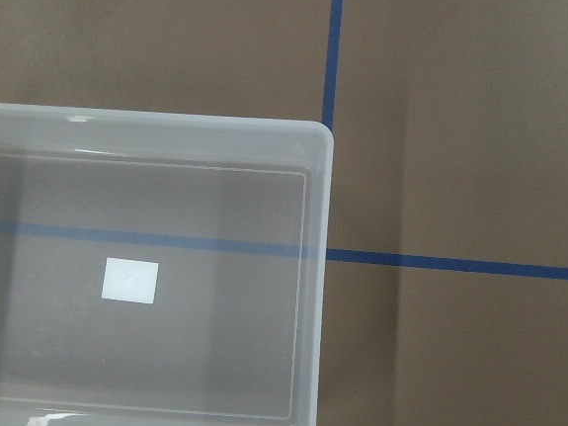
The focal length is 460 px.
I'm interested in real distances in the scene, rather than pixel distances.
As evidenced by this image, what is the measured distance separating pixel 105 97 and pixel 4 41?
0.108 m

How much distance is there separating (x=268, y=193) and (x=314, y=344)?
152mm

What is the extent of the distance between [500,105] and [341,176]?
0.509 ft

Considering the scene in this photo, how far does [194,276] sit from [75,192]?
0.420 feet

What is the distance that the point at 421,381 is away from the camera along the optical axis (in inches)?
15.07

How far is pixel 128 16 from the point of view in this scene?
0.422 m

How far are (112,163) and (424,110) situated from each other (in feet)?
0.916

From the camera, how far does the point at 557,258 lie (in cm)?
38.9

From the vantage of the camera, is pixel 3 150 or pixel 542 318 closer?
pixel 542 318

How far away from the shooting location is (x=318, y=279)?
0.970ft

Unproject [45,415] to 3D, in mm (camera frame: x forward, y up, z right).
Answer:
(389, -171, -200)

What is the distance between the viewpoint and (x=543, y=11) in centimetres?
41.1

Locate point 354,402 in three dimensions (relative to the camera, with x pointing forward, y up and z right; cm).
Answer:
(38.3, -16.0, 5.9)

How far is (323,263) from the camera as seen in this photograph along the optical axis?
0.972 ft

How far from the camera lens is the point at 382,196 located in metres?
0.399

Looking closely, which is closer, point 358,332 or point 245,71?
point 358,332

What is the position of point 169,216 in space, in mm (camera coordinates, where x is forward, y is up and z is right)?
(403, -4, -100)

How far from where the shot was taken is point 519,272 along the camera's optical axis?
389mm

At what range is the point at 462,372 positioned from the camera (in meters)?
0.382

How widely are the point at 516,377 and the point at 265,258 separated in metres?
0.235
